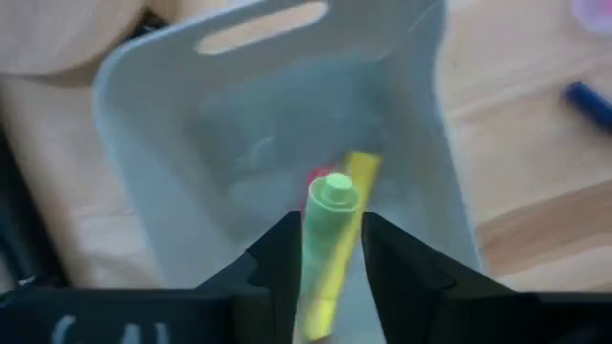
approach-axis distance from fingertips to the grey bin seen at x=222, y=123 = 9.2 centimeters.
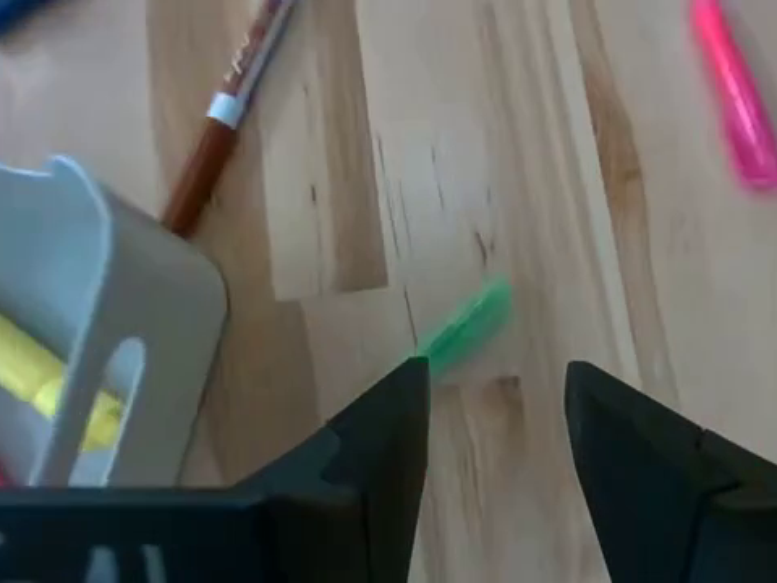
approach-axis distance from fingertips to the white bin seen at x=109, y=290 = 1.9 centimeters.
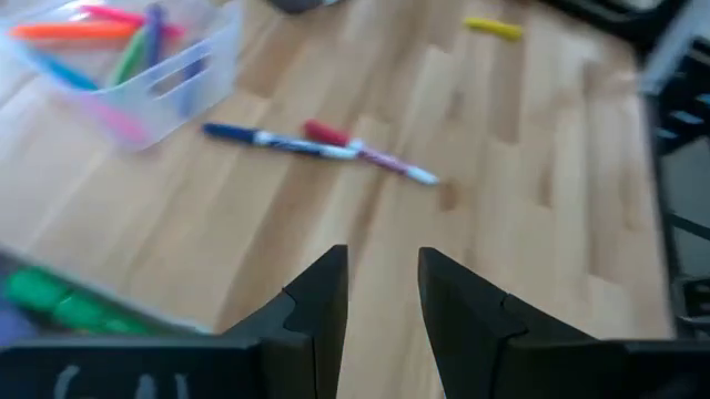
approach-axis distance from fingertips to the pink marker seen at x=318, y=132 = 24.4 centimeters.
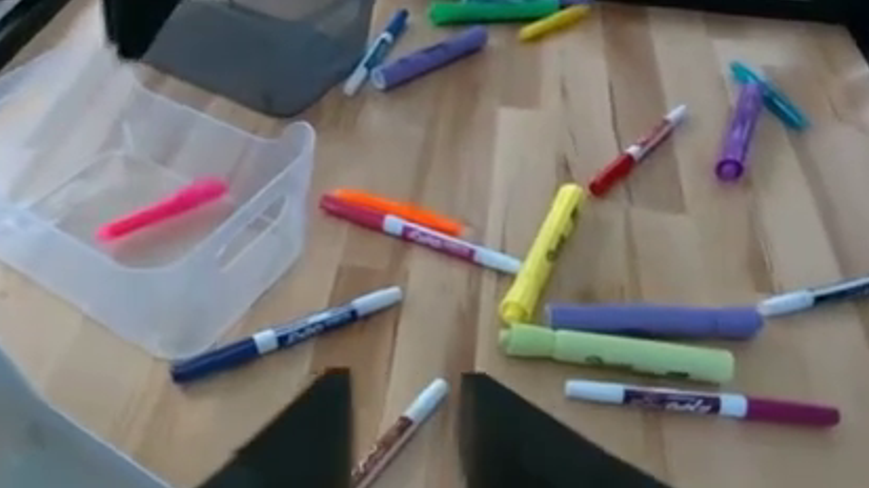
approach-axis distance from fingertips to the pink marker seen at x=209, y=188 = 35.4 centimeters.
